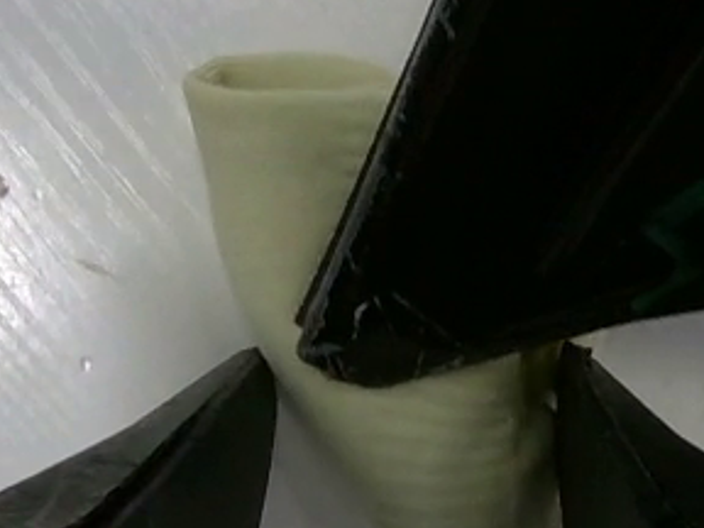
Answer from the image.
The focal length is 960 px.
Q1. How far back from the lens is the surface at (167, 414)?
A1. ~11.7 cm

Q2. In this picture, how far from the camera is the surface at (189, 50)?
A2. ~15.2 cm

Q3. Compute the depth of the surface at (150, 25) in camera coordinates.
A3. ~15.1 cm

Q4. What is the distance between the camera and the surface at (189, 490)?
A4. ~10.6 cm

